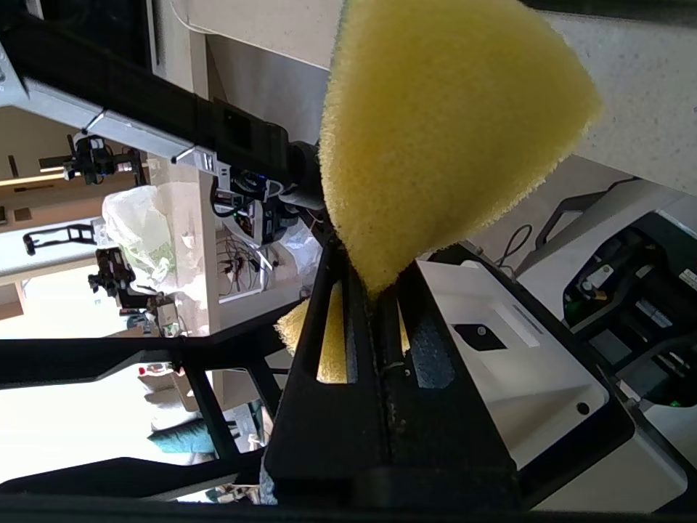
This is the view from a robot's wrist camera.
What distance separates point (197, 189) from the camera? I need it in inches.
approximately 49.4 in
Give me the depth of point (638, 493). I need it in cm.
approximately 41.0 cm
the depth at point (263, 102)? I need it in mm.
approximately 2561 mm
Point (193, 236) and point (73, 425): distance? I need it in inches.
approximately 100.0 in
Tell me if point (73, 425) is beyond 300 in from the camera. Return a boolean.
false
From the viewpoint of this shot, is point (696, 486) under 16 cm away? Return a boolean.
false
